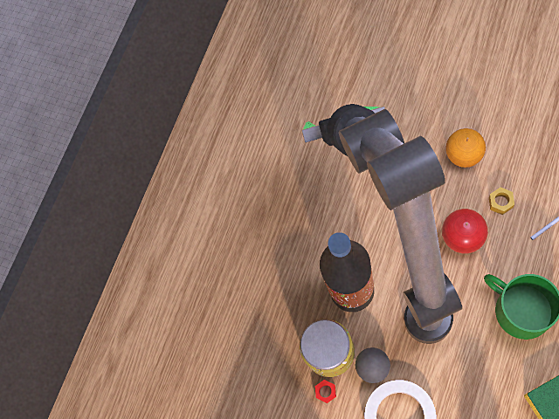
Q1. Say the depth of the mug at [526, 305].
A1. Around 1.22 m

Q2. Which one is farther, camera-wise: the jar at [327, 347] or the spot at [432, 65]?
A2. The spot at [432, 65]

Q3. distance from camera to the spot at [230, 214]?
A3. Around 1.35 m

Q4. What is the depth value of the nut at [505, 195]?
A4. Around 1.28 m

